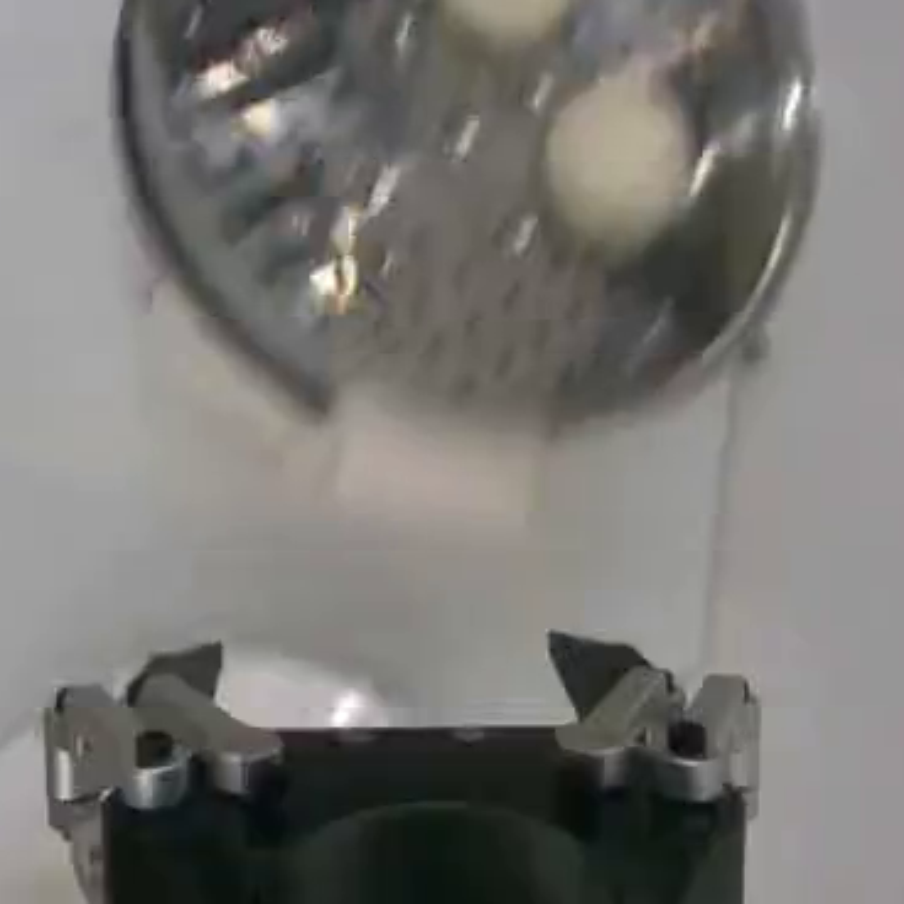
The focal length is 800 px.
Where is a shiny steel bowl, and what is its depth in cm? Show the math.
Pixel: (374, 271)
Edge pixels: (143, 216), (806, 216)
Apparent size = 806 − 143 = 663 px
Real size ≈ 27.4 cm
Depth = focal length × real size ÷ apparent size = 800 × 27.4 ÷ 663 = 33.1 cm
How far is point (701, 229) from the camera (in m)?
0.369
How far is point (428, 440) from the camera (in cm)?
29.0
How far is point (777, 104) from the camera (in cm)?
35.2
